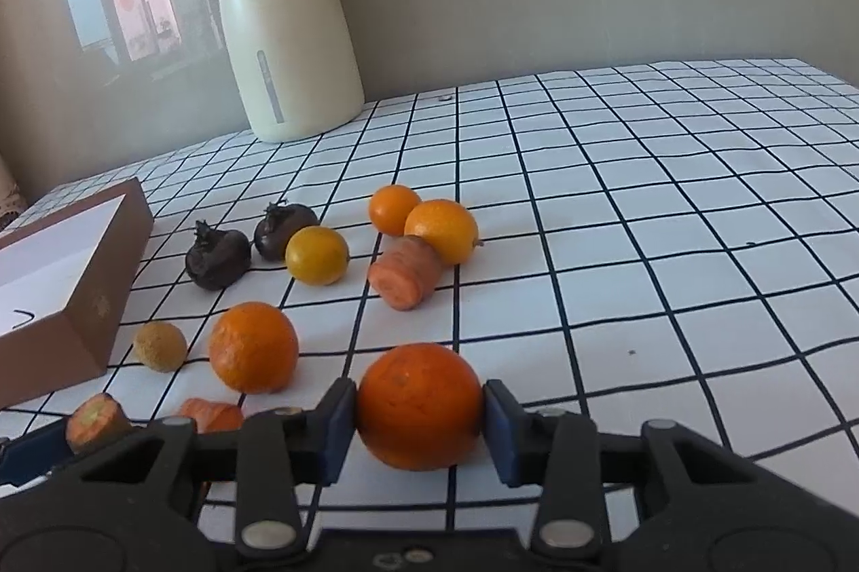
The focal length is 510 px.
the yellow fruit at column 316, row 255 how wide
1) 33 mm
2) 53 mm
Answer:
1
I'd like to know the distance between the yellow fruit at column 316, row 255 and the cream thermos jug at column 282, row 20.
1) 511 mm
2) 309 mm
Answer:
2
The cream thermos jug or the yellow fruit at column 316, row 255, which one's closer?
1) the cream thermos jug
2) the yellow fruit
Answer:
2
